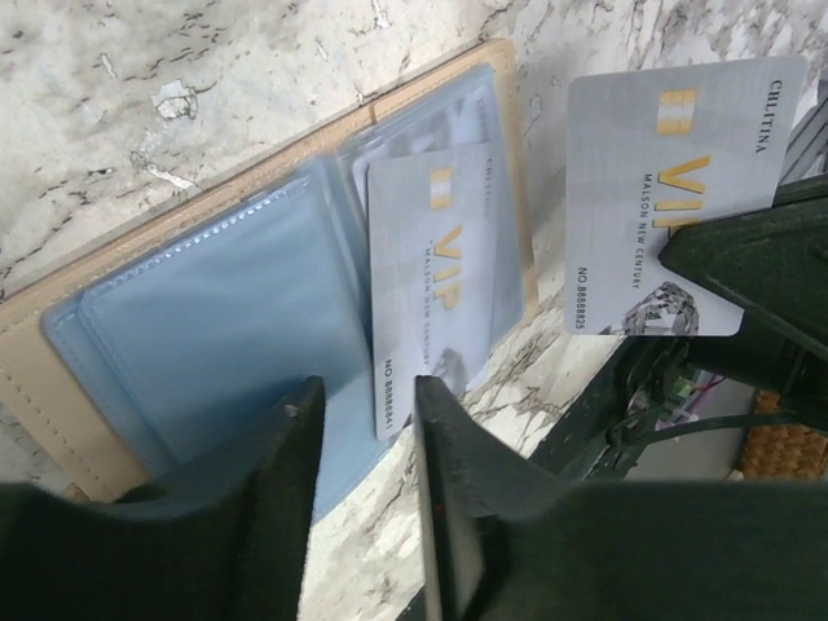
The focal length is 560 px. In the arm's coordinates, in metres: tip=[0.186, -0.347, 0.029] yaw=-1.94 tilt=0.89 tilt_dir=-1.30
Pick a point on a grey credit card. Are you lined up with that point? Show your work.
Grey credit card: at (678, 135)
Going straight down, the gripper lands at: (343, 374)
Error right in the image ≈ 0.072 m
Error up in the image ≈ 0.062 m
Image right, in the arm's axes = (cos(yaw), sin(yaw)) = (cos(-1.94), sin(-1.94)) = (-0.361, -0.933)
Image up, in the arm's axes = (-sin(yaw), cos(yaw)) = (0.933, -0.361)
Move = error right · image right + error up · image up = 0.072 · (-0.361, -0.933) + 0.062 · (0.933, -0.361) = (0.032, -0.090) m
New position = tip + move = (0.186, -0.347) + (0.032, -0.090) = (0.218, -0.437) m
Distance to move = √(0.032² + (-0.090)²) = 0.096 m
Lined up (within 0.02 m)? 0.096 ≥ 0.02, so no
